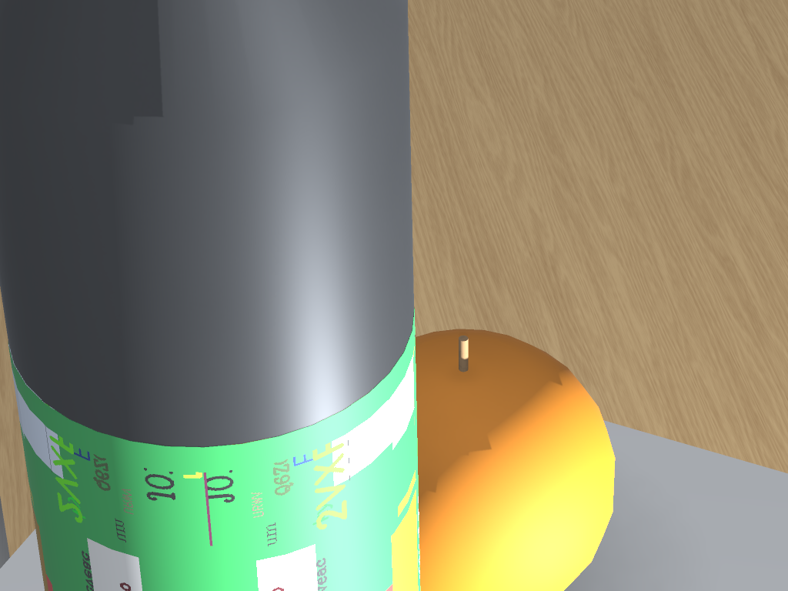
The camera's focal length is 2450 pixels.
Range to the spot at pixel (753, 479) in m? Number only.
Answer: 0.719
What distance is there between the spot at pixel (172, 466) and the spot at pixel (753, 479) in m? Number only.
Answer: 0.266
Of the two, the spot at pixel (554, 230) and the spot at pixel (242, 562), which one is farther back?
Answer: spot at pixel (554, 230)
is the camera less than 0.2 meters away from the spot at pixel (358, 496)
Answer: No.
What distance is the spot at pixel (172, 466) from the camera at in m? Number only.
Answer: 0.501
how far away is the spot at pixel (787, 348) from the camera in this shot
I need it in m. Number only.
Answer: 2.714
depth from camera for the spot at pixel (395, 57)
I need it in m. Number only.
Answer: 0.476
